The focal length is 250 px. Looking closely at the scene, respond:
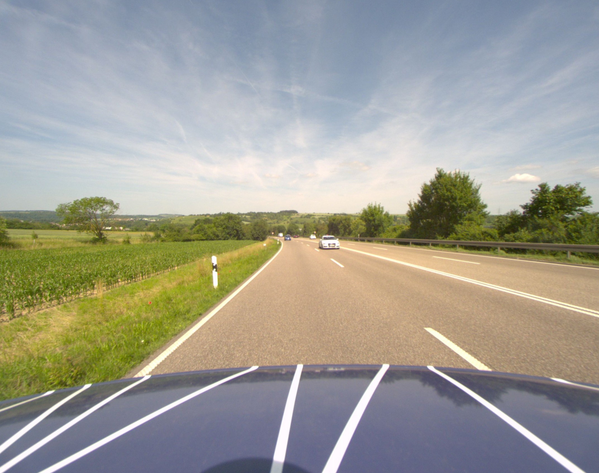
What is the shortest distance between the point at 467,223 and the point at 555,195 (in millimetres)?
7263

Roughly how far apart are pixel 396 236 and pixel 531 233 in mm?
20250

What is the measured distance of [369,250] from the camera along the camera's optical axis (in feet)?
79.4

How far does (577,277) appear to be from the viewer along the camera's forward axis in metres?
8.82

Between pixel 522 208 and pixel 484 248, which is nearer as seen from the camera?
pixel 522 208

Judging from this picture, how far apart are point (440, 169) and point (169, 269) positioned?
27.3 meters

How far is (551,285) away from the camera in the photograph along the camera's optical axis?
756 centimetres

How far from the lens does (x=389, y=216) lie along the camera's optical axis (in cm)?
4593

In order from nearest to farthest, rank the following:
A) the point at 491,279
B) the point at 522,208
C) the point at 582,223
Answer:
the point at 491,279 < the point at 582,223 < the point at 522,208

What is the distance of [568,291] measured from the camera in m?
6.75

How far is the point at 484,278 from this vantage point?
29.2 ft

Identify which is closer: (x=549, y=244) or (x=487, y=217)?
(x=549, y=244)

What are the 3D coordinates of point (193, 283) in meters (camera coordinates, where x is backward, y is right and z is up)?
(-10.10, -4.18, -1.87)

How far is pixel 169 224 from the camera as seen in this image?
74.3 m

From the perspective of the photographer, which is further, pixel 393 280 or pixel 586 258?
pixel 586 258

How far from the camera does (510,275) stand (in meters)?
9.27

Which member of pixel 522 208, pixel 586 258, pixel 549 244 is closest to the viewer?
pixel 586 258

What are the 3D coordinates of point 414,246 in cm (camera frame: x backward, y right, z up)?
(-2681, 1221, -110)

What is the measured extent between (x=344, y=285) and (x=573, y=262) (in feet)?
37.5

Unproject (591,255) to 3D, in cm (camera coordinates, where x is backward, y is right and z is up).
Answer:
(-1055, 1223, -80)

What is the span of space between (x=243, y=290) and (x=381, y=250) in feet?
58.2

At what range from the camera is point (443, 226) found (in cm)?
2707

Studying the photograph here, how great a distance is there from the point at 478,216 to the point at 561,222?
29.0ft
